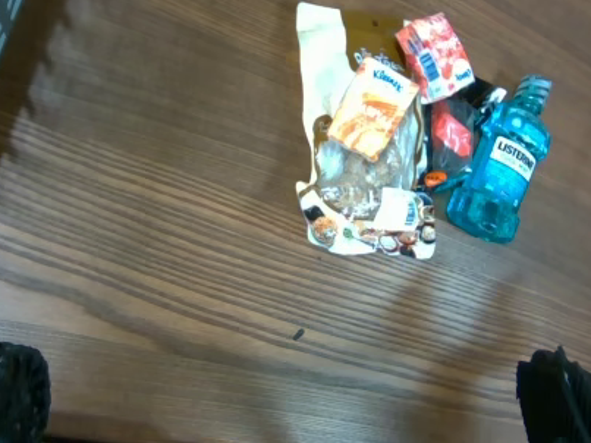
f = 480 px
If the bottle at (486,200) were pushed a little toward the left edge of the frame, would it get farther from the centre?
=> no
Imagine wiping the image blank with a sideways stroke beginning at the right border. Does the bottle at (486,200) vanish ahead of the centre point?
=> yes
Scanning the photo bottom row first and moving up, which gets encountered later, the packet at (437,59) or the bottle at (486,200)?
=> the packet
